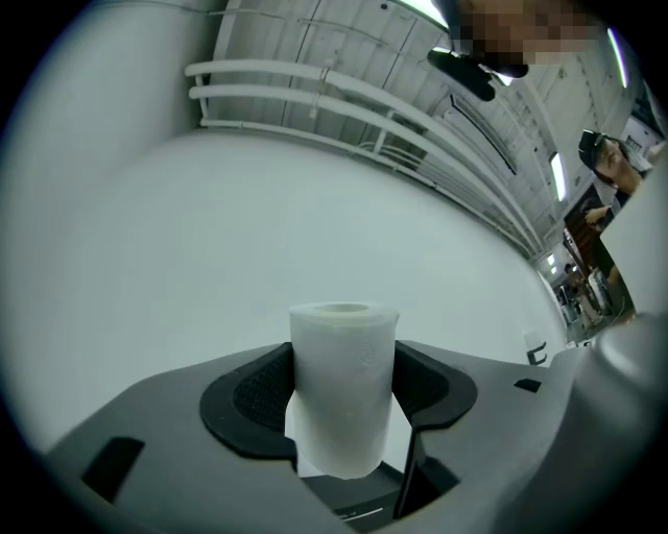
Question: As seen in the photo, which lies farther from the camera: the spot at pixel (x=217, y=141) or the roll @ (x=341, y=374)?
Options: the spot at pixel (x=217, y=141) | the roll @ (x=341, y=374)
Answer: the spot at pixel (x=217, y=141)

Question: Let me know whether the spot at pixel (x=328, y=128) is farther from the camera than 220 cm.
Options: Yes | No
Answer: No

Question: Is the spot at pixel (x=209, y=141) in front of the spot at pixel (x=472, y=205), as seen from the camera?
Options: No | Yes
Answer: Yes

Question: Camera-to-spot at pixel (x=342, y=339) range?
Options: 4 cm | 2 cm | 17 cm | 8 cm
Answer: 8 cm

Question: Do you think the spot at pixel (x=376, y=153) or the spot at pixel (x=356, y=354) is closer to the camera?
Options: the spot at pixel (x=356, y=354) | the spot at pixel (x=376, y=153)
Answer: the spot at pixel (x=356, y=354)

